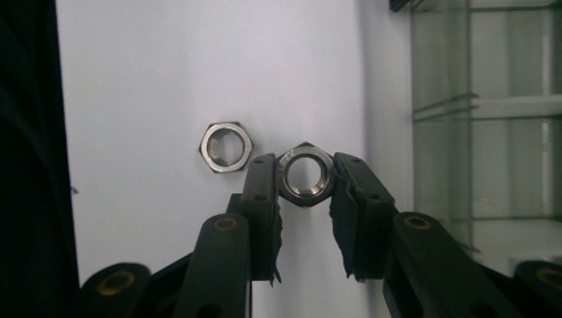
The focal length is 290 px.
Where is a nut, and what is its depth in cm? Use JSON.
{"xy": [219, 129], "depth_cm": 11.8}
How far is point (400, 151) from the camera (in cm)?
13.1
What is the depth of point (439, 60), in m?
0.13
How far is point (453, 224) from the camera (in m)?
0.13
